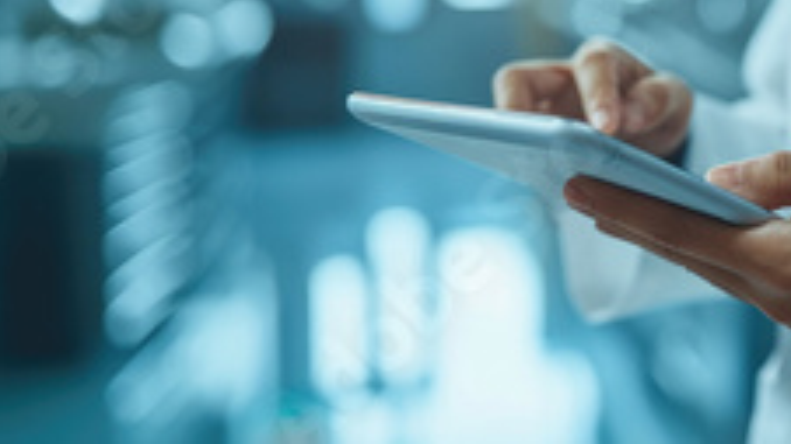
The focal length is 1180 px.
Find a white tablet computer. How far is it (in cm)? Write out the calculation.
Location: (547, 152)
Edge pixels: (348, 99), (771, 215)
Size in pixels = √((771 - 348)² + (215 - 99)²) = 439 px
True size ≈ 19.9 cm
Depth = focal length · true size / size in pixels = 1180 · 19.9 / 439 = 53.5 cm
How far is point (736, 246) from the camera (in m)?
0.553
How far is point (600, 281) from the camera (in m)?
0.876
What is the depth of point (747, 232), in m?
0.553
